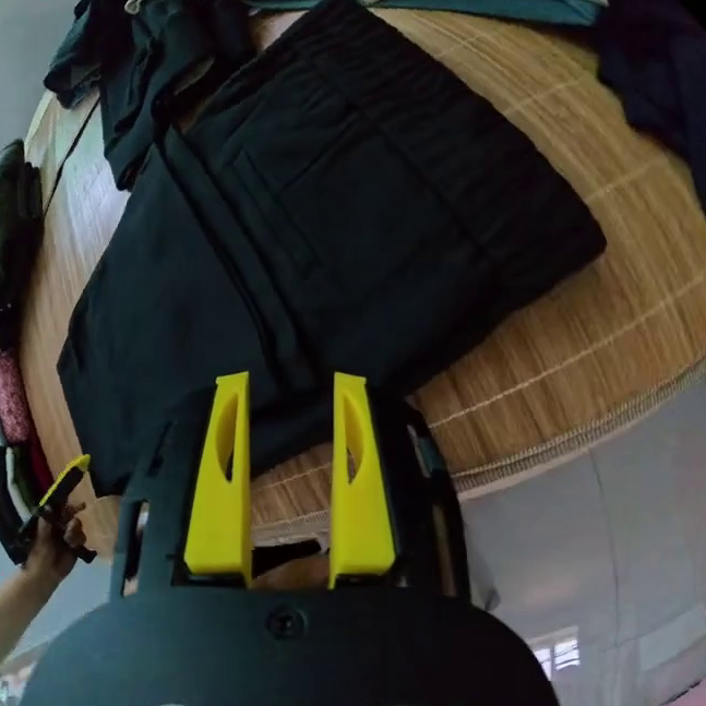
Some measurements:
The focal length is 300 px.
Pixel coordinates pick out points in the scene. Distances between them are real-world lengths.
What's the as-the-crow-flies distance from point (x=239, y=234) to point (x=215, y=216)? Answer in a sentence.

My estimate is 2.7 centimeters.

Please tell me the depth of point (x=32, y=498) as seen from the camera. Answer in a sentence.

It's 44.8 centimeters away.

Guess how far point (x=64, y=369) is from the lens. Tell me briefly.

Depth: 33.3 centimeters.

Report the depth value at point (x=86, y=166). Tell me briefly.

Close to 30.2 centimeters.

